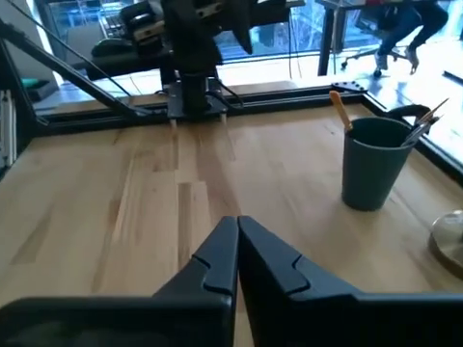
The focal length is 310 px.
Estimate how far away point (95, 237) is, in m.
0.419
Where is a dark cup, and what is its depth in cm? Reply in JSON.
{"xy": [375, 155], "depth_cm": 35.8}
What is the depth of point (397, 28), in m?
2.803
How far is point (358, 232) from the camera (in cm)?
39.2
